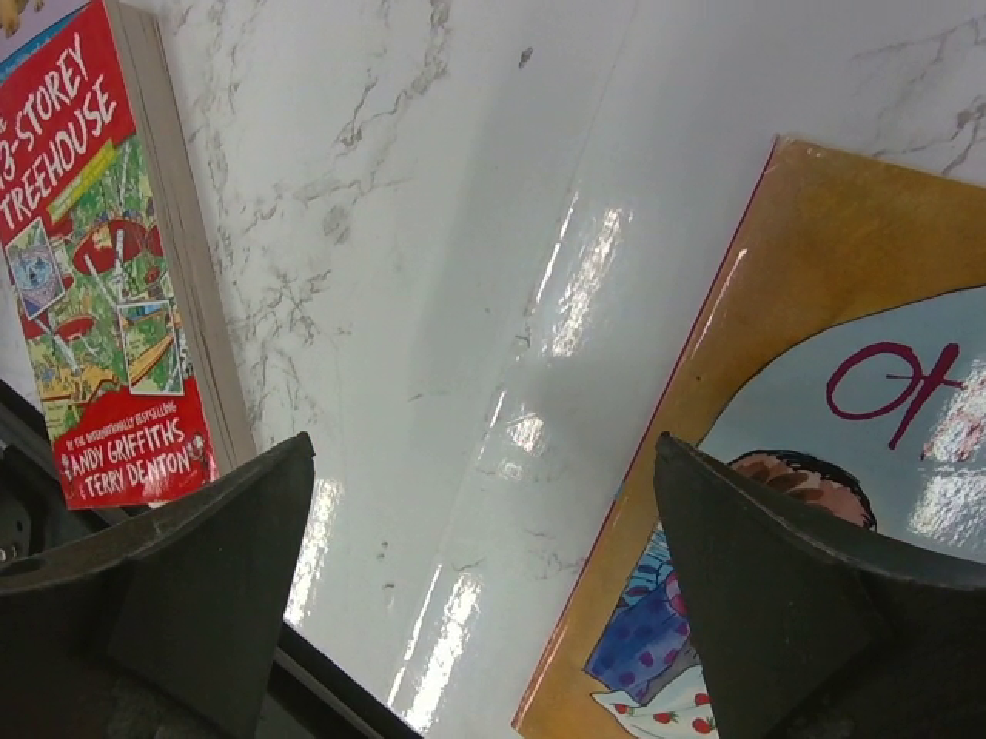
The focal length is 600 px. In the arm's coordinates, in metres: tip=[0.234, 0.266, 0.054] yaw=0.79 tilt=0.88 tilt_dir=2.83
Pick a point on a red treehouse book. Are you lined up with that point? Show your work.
Red treehouse book: at (80, 237)
Going straight down, the gripper lands at: (549, 424)
Gap right in the picture ≈ -0.210 m
Gap up in the picture ≈ 0.067 m
Picture right, in the arm's axes = (cos(yaw), sin(yaw)) = (cos(0.79), sin(0.79)) = (0.704, 0.710)
Picture up, in the arm's axes = (-sin(yaw), cos(yaw)) = (-0.710, 0.704)
Move = gap right × picture right + gap up × picture up = -0.210 × (0.704, 0.710) + 0.067 × (-0.710, 0.704) = (-0.195, -0.102) m
Target = tip + move = (0.234, 0.266) + (-0.195, -0.102) = (0.039, 0.164) m
Distance to move = √((-0.195)² + (-0.102)²) = 0.220 m
Lined up (within 0.02 m)? 0.220 ≥ 0.02, so no
